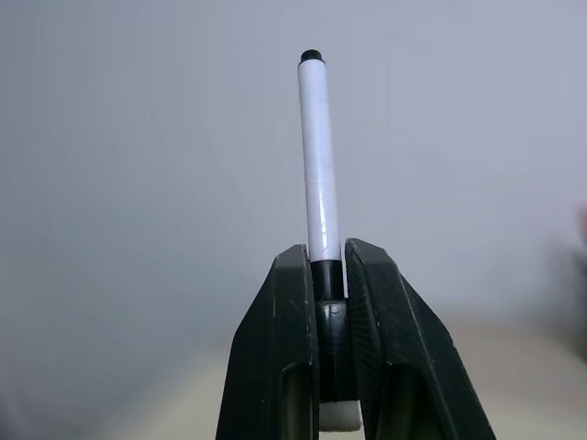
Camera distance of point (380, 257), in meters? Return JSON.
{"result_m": 0.082}

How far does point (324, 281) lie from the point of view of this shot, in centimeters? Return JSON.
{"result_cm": 8.7}

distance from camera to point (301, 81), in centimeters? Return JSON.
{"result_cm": 11.1}

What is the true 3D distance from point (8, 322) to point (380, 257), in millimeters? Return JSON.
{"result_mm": 1104}

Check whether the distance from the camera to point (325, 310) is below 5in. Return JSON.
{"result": true}

